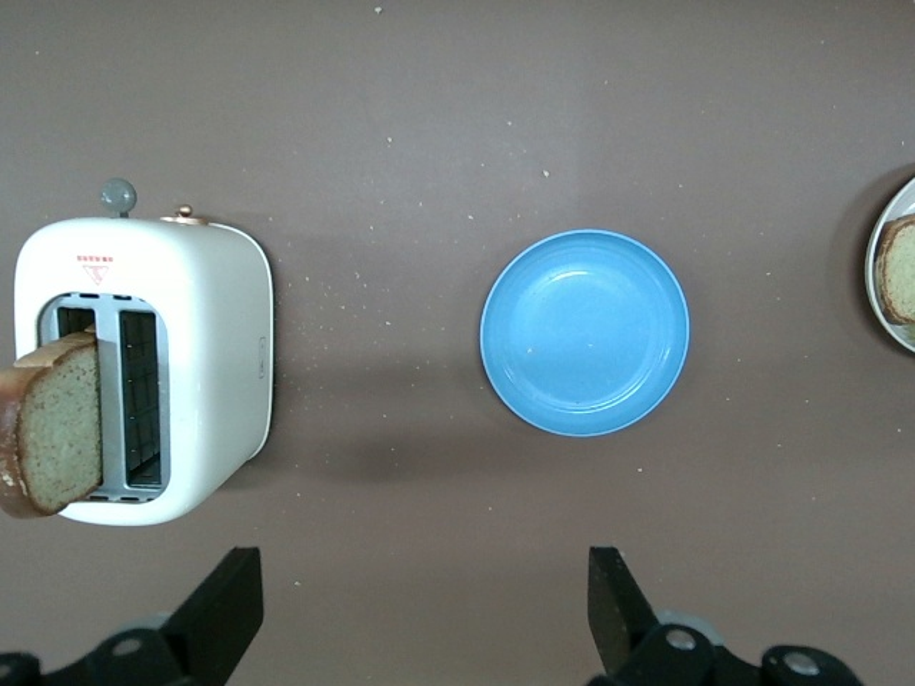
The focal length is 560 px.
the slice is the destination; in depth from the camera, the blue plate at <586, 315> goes closer
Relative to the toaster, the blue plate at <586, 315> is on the right in the image.
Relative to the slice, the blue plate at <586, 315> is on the right in the image.
